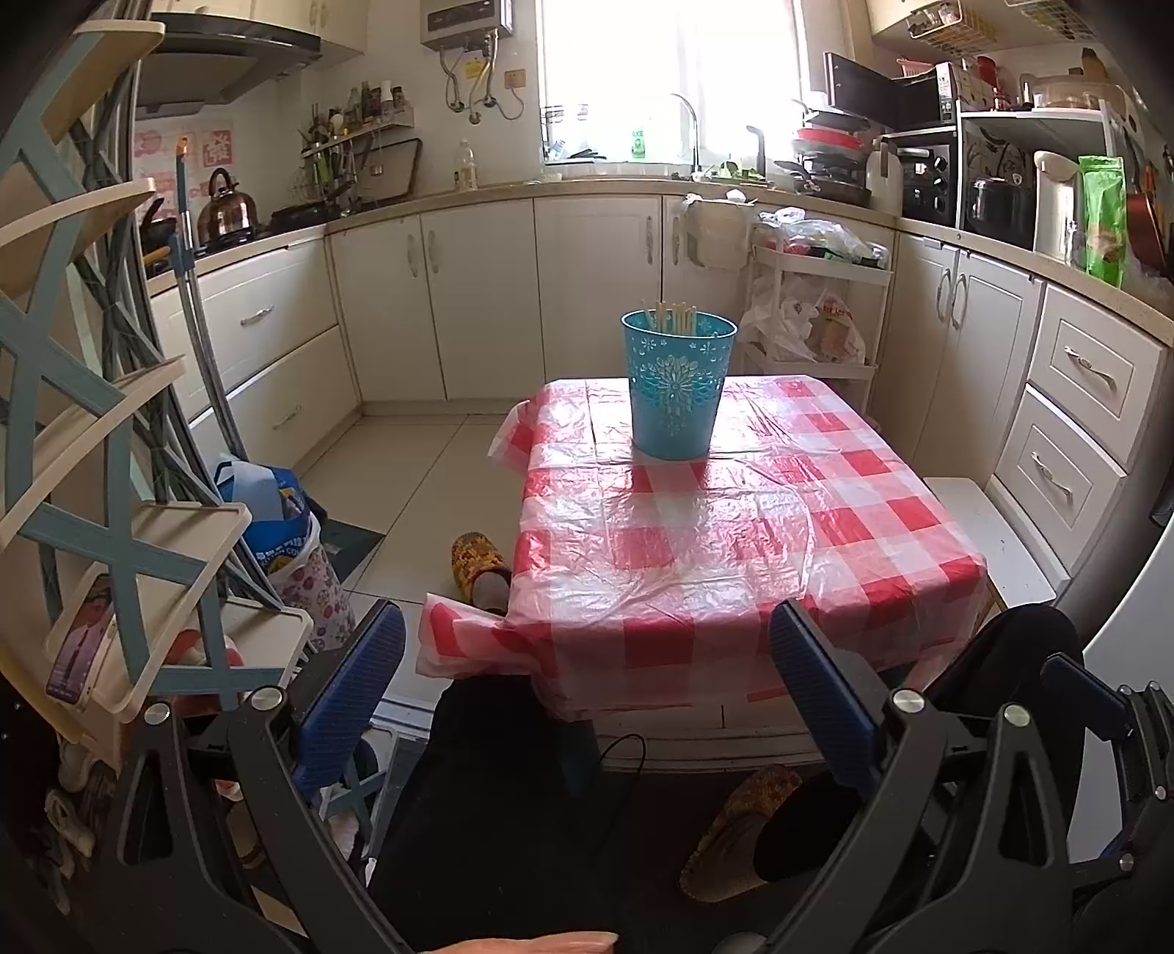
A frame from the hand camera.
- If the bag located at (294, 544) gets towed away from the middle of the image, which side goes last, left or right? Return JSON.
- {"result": "right"}
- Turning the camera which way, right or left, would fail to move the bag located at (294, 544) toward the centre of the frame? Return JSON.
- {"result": "right"}
